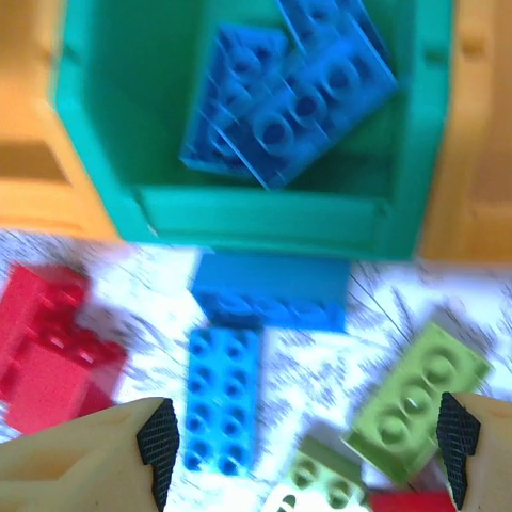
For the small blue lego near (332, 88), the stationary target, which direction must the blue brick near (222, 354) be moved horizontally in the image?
right

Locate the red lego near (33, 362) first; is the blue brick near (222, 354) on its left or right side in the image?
right

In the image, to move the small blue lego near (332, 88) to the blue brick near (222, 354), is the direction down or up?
down

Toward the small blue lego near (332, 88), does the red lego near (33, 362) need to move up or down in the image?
up

